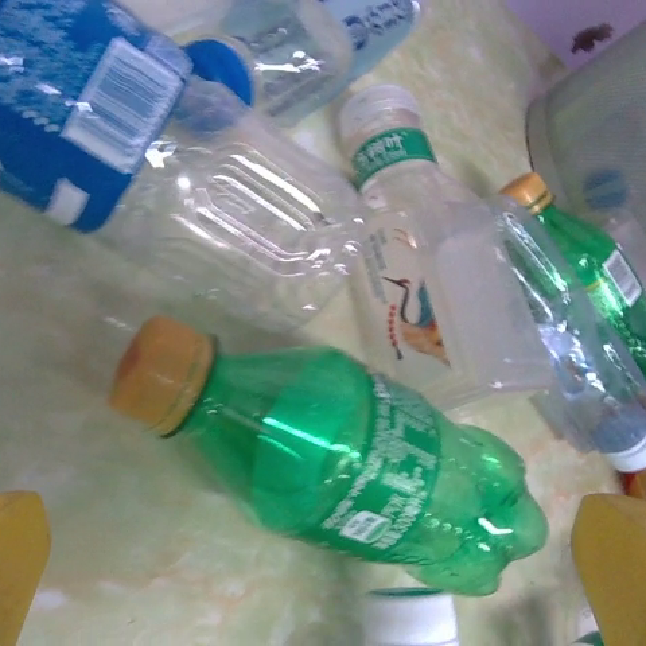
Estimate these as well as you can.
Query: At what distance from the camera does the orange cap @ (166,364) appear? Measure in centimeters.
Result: 13.6 centimeters.
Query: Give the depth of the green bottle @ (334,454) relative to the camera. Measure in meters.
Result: 0.144 meters.
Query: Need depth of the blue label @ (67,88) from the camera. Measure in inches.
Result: 5.0 inches.
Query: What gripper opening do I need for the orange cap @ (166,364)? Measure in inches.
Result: 0.9 inches.
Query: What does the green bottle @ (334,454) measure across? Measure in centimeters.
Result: 5.3 centimeters.
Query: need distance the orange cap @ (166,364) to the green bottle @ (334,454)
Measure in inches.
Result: 2.0 inches.
